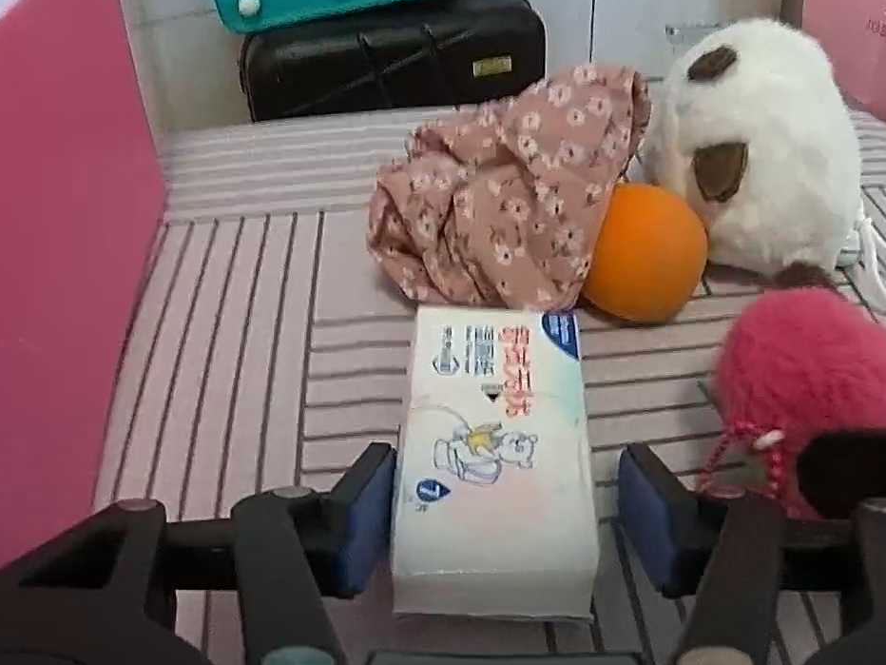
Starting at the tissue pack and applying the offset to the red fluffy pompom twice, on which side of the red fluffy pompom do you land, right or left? right
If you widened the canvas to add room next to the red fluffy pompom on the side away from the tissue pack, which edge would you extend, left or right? right
